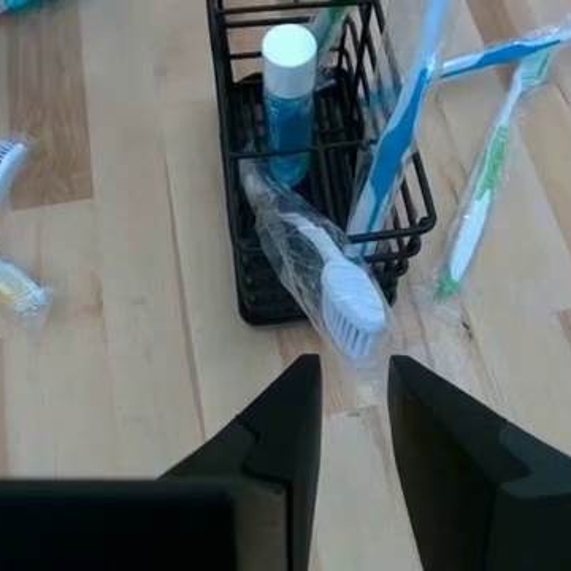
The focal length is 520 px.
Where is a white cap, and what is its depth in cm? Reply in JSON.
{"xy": [291, 42], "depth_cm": 21.1}
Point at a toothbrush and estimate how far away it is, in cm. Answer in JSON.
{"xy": [533, 70], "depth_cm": 32.8}
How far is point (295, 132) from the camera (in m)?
0.244
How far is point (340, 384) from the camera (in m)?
0.265
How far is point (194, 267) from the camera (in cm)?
28.3
